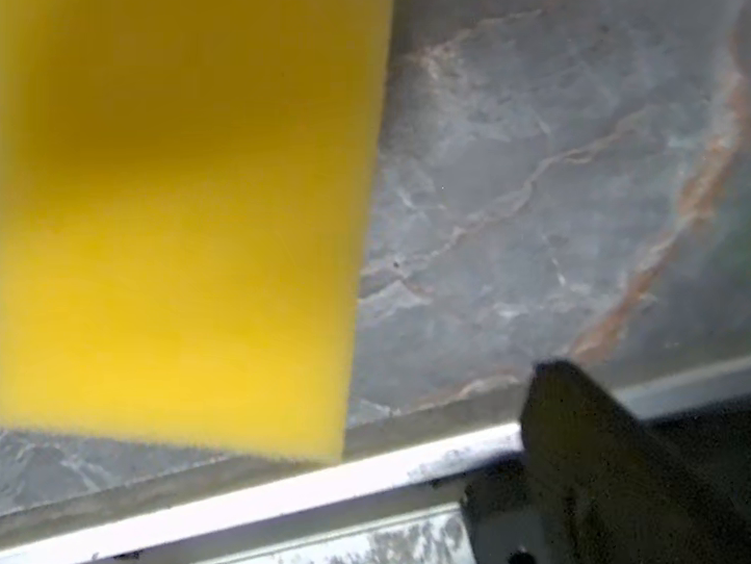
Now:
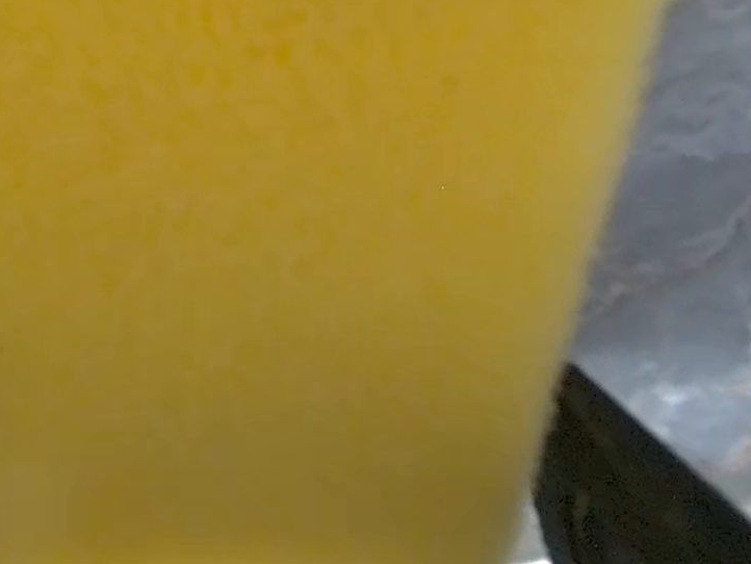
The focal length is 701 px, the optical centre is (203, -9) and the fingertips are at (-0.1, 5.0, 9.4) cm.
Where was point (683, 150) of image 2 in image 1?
[487, 134]
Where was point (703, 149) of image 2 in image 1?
[501, 134]
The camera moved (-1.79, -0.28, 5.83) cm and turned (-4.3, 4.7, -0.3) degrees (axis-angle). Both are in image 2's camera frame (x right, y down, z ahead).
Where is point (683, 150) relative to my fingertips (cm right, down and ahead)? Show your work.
In image 1: (487, 134)
Lens distortion: small
With the camera's turn undone = (487, 134) rotated by (4.3, -4.7, 0.3) degrees = (418, 78)
Parallax in x = 418 - 683 = -265 px
Pixels from centre = 418 - 203 = 215 px
Depth = (focal length * move right - pixels from centre * move ahead) / parallax = (701 * (-1.79) - 215 * 5.83) / (-265) = (-1254.79 - 1253.45) / (-265) = -2508.24 / (-265) = 9.5 cm
Right of the camera = (x - centre x) * depth / focal length = (683 - 203) * 9.5 / 701 = 6.5 cm
Down from the camera = (y - centre y) * depth / focal length = (150 - (-9)) * 9.5 / 701 = 2.2 cm
From the fingertips = (right, down, depth) - fingertips = (6.5, 2.2, 9.5) - (-0.1, 5.0, 9.4) = (6.6, -2.8, 0.1) cm
Between the fingers? no
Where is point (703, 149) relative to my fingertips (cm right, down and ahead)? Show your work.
In image 1: (501, 134)
Lens distortion: small
With the camera's turn undone = (501, 134) rotated by (4.3, -4.7, 0.3) degrees = (432, 78)
Parallax in x = 432 - 703 = -271 px
Pixels from centre = 432 - 203 = 229 px
Depth = (focal length * move right - pixels from centre * move ahead) / parallax = (701 * (-1.79) - 229 * 5.83) / (-271) = (-1254.79 - 1335.07) / (-271) = -2589.86 / (-271) = 9.6 cm
Right of the camera: about 6.9 cm
Down from the camera: about 2.0 cm
From the fingertips = (right, down, depth) - fingertips = (6.9, 2.0, 9.6) - (-0.1, 5.0, 9.4) = (7.0, -3.0, 0.2) cm
Between the fingers? no
